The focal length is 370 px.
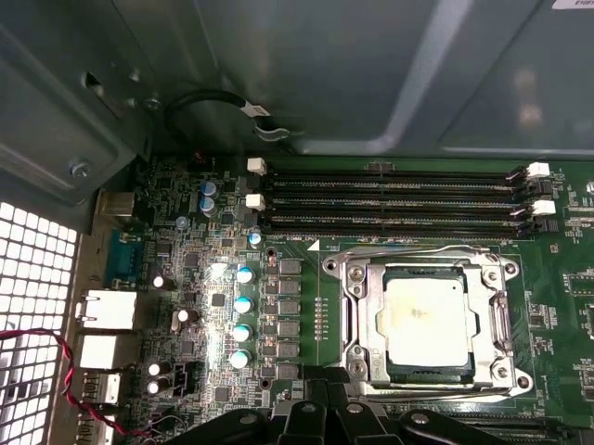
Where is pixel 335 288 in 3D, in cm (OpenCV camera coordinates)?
(2.0, 3.2, 19.2)

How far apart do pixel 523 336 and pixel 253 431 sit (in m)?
0.156

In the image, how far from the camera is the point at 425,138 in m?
0.191

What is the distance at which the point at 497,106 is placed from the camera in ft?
0.531

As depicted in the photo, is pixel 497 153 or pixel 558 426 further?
pixel 497 153

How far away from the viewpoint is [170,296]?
19.3 centimetres

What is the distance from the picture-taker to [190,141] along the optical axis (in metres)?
0.192

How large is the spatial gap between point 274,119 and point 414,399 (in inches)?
6.04

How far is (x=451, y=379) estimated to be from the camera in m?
0.177

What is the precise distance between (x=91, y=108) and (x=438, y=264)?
169 mm

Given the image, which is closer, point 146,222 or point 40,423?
point 40,423

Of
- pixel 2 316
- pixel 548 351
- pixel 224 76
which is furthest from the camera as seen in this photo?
pixel 548 351

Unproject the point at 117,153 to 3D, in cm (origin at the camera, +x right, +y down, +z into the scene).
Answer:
(-7.5, -3.1, 15.1)

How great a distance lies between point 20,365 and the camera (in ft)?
0.439

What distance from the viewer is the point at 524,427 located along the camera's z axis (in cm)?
17.1

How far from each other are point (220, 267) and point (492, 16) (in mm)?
158

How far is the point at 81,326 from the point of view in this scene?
162 millimetres

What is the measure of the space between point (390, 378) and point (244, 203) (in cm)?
11.7

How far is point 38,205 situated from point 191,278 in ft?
0.259

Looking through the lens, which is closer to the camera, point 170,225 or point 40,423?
point 40,423

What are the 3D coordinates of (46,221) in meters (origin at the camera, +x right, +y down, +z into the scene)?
(-0.100, -0.003, 0.145)

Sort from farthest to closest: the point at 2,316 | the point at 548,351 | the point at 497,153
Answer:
the point at 497,153 > the point at 548,351 > the point at 2,316

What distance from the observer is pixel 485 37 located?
123 millimetres
